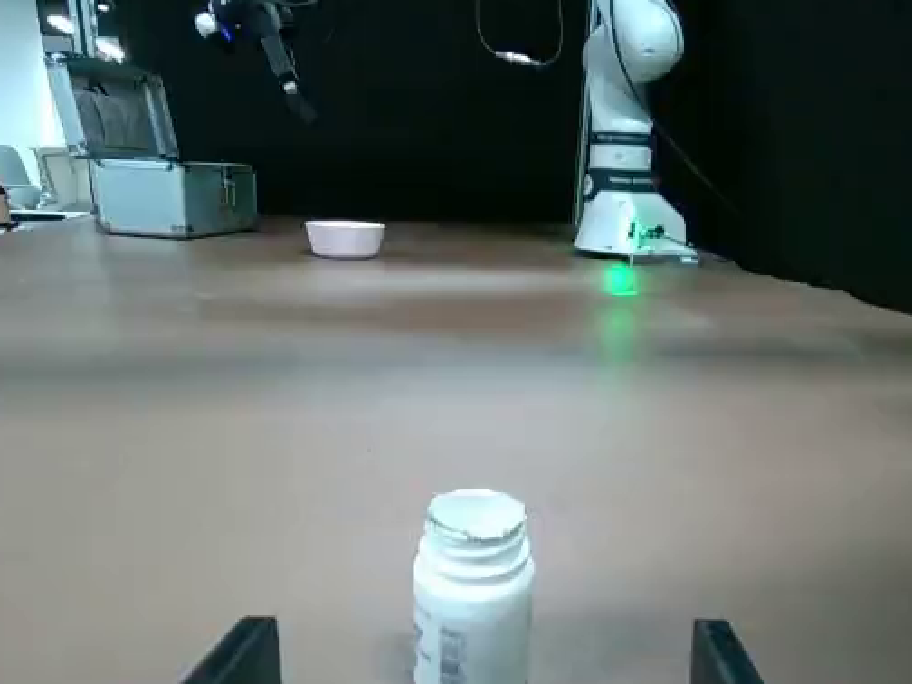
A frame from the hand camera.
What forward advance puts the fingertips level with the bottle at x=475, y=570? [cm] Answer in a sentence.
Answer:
The approach-axis offset between the TCP and the bottle at x=475, y=570 is 2.4 cm.
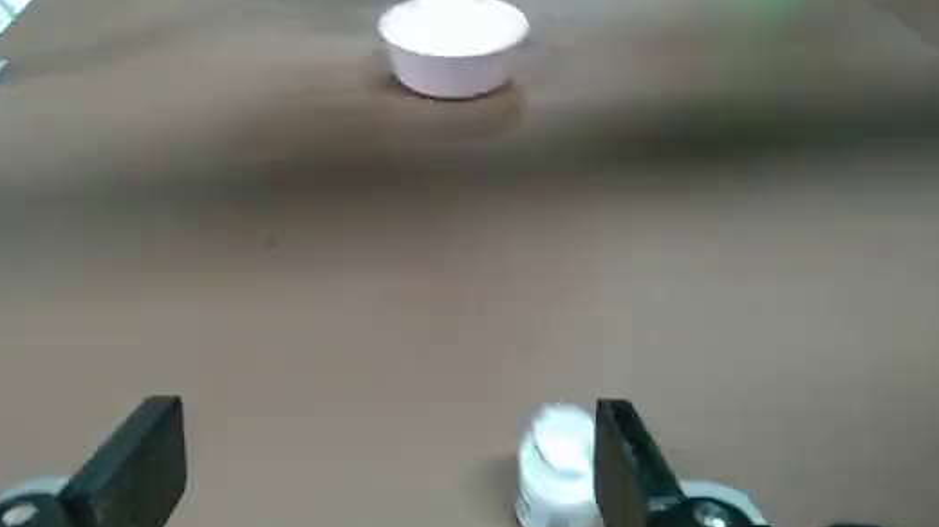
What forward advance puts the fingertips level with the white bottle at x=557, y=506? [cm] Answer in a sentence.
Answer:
The approach-axis offset between the TCP and the white bottle at x=557, y=506 is 9.7 cm.
